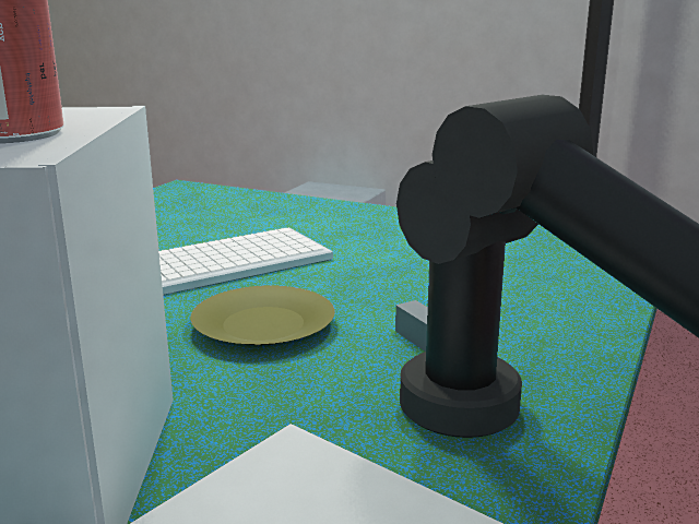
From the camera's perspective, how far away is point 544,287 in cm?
96.0

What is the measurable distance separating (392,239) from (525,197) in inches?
23.46

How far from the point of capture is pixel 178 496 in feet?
1.704

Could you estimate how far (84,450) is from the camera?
46.1 cm

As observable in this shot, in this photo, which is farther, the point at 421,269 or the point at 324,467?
the point at 421,269

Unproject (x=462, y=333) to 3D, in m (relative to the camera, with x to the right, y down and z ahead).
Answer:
(0.094, 0.059, 0.630)

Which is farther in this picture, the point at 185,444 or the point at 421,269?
the point at 421,269

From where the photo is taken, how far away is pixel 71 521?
1.570ft

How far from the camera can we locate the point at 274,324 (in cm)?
84.6

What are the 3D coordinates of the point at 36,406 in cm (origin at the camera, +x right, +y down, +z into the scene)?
(-18.9, 8.8, 44.9)

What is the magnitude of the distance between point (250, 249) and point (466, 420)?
0.502 metres

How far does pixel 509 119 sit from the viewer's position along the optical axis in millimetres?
530

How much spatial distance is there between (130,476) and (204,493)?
65 millimetres

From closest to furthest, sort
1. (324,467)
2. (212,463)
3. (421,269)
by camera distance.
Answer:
(324,467), (212,463), (421,269)

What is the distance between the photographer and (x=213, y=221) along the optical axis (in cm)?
123.7

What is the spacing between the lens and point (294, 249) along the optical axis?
105.5cm

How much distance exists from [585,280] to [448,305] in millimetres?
421

